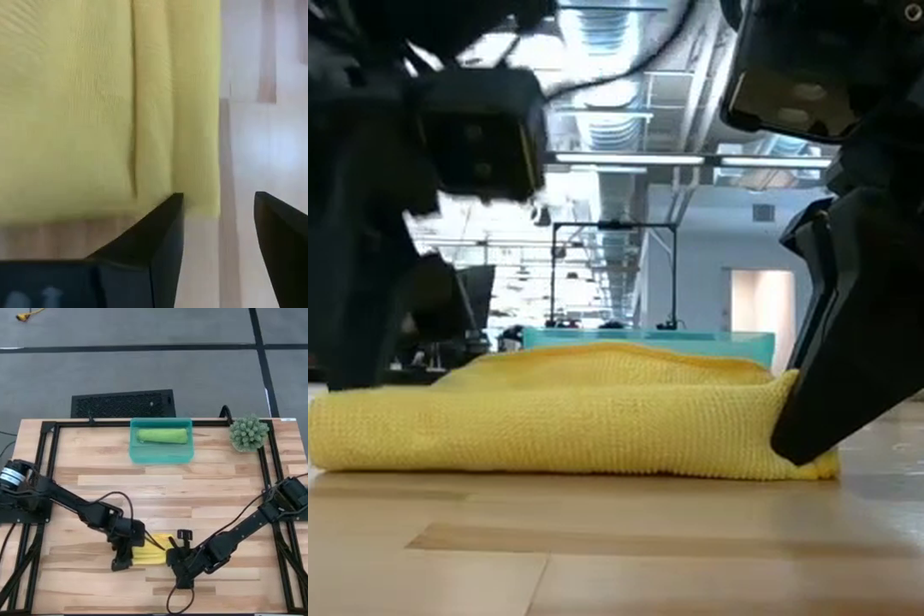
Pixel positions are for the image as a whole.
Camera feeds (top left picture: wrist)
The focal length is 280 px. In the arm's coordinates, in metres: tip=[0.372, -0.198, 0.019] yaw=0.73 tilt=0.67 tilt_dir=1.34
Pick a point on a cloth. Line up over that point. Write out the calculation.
Cloth: at (203, 192)
Where the gripper would land: (198, 201)
Error right in the image ≈ 0.003 m
Error up in the image ≈ 0.003 m
Image right, in the arm's axes = (cos(yaw), sin(yaw)) = (cos(0.73), sin(0.73)) = (0.745, 0.667)
Image up, in the arm's axes = (-sin(yaw), cos(yaw)) = (-0.667, 0.745)
Move = error right * image right + error up * image up = 0.003 * (0.745, 0.667) + 0.003 * (-0.667, 0.745) = (0.000, 0.004) m
New position = tip + move = (0.372, -0.198) + (0.000, 0.004) = (0.372, -0.194) m
Distance to move = sqrt(0.000^2 + 0.004^2) = 0.004 m
Lined up already (within 0.02 m)? 0.004 < 0.02, so yes
